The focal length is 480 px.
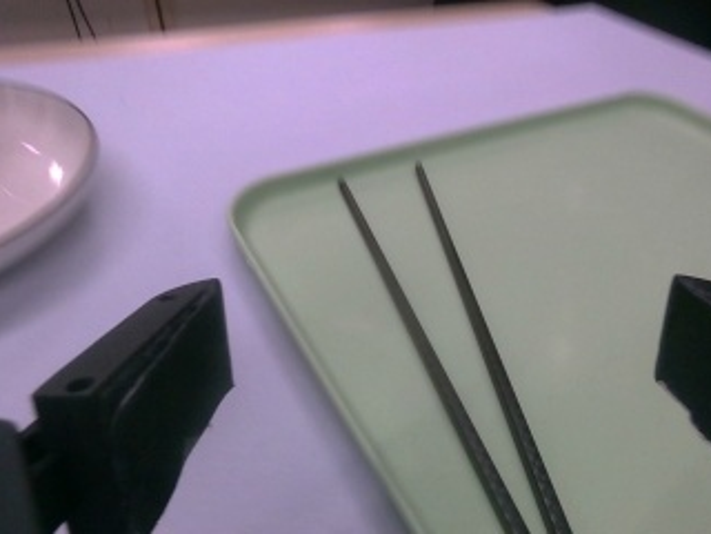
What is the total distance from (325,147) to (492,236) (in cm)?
12.7

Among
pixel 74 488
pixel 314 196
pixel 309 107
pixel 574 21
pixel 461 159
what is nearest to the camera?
pixel 74 488

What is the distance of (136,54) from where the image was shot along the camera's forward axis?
0.400 metres

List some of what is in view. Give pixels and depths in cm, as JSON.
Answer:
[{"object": "chopsticks", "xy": [414, 323], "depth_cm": 20.8}, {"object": "tray", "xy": [636, 223], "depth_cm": 27.2}]

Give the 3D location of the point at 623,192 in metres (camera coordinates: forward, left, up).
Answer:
(0.295, -0.172, 0.048)

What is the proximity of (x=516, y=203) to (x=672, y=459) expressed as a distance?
0.156 meters

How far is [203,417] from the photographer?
0.085m

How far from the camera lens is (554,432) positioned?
0.571ft

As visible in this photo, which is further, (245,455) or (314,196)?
(314,196)

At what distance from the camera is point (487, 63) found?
0.448m

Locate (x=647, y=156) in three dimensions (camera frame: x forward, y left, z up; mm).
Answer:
(331, -212, 80)

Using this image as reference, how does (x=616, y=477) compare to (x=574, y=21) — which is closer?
(x=616, y=477)

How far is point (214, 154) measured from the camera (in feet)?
0.991

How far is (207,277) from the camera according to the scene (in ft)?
0.745

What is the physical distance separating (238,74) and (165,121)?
0.293 feet

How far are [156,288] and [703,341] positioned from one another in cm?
20.5

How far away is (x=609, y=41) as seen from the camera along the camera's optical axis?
53.0 centimetres

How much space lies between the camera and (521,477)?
161 millimetres
